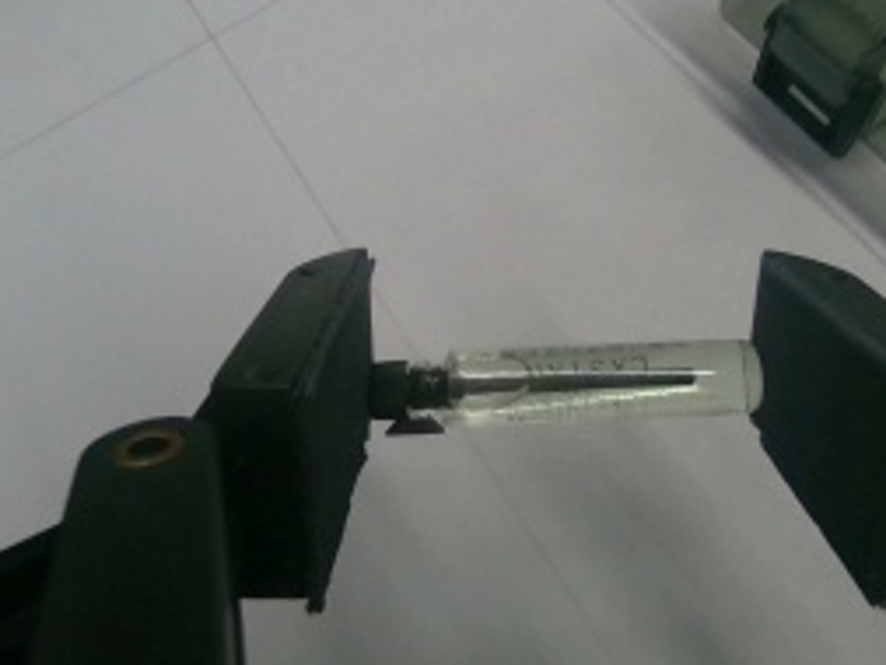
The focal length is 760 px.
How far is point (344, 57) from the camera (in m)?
0.205
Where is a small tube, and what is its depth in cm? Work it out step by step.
Position in the image: (635, 379)
Edge pixels: (445, 390), (760, 375)
Size in pixels = √((760 − 445)² + (390 − 375)²) = 315 px
Real size ≈ 3.5 cm
Distance = focal length × real size / size in pixels = 760 × 3.5 / 315 = 8.4 cm
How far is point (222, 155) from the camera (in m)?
0.196
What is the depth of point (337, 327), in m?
0.077
